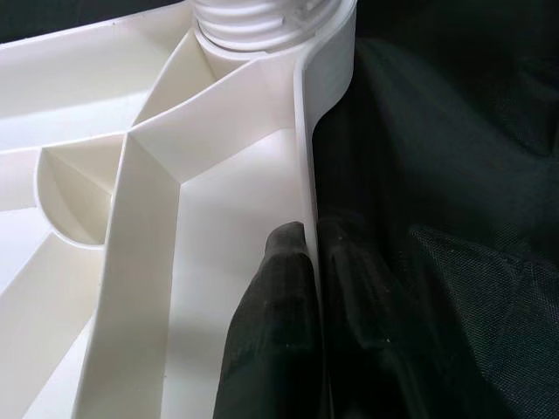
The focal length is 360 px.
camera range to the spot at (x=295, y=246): 3.0 in
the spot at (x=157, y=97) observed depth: 5.7 in
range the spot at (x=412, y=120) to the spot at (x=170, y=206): 3.8 in
